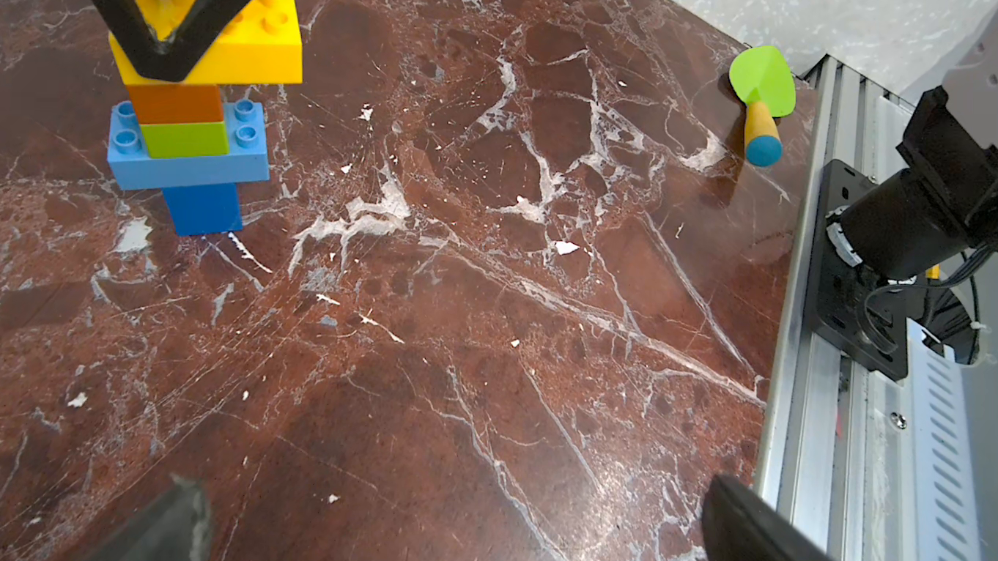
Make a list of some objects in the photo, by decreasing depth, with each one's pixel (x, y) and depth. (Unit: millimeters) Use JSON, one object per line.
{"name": "green toy shovel", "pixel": [761, 77], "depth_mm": 501}
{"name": "blue toy brick", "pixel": [212, 209], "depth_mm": 251}
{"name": "lime green toy brick", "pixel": [210, 138], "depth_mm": 212}
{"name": "blue toy brick", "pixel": [129, 161], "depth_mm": 211}

